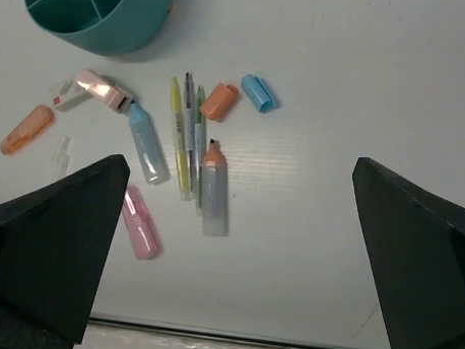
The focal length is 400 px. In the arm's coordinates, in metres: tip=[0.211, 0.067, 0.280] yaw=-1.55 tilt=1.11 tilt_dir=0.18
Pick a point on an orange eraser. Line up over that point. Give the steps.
Orange eraser: at (218, 102)
Spot straight below the gripper: (330, 188)
Error right in the image ~ -0.114 m
Error up in the image ~ 0.090 m
Image right, in the arm's axes = (cos(yaw), sin(yaw)) = (cos(-1.55), sin(-1.55)) = (0.021, -1.000)
Image up, in the arm's axes = (-sin(yaw), cos(yaw)) = (1.000, 0.021)
Move = error right * image right + error up * image up = -0.114 * (0.021, -1.000) + 0.090 * (1.000, 0.021) = (0.088, 0.116) m
Target = tip + move = (0.211, 0.067) + (0.088, 0.116) = (0.299, 0.183) m
Length of the move = sqrt(0.088**2 + 0.116**2) = 0.146 m
Lined up before the move (within 0.02 m)? 0.146 >= 0.02, so no
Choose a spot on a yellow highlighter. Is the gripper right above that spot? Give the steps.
Yellow highlighter: at (176, 97)
Spot straight below the gripper: (330, 188)
Error right in the image ~ -0.173 m
Error up in the image ~ 0.104 m
Image right, in the arm's axes = (cos(yaw), sin(yaw)) = (cos(-1.55), sin(-1.55)) = (0.021, -1.000)
Image up, in the arm's axes = (-sin(yaw), cos(yaw)) = (1.000, 0.021)
Move = error right * image right + error up * image up = -0.173 * (0.021, -1.000) + 0.104 * (1.000, 0.021) = (0.100, 0.175) m
Target = tip + move = (0.211, 0.067) + (0.100, 0.175) = (0.311, 0.242) m
Length of the move = sqrt(0.100**2 + 0.175**2) = 0.202 m
Lined up (within 0.02 m)? 0.202 >= 0.02, so no
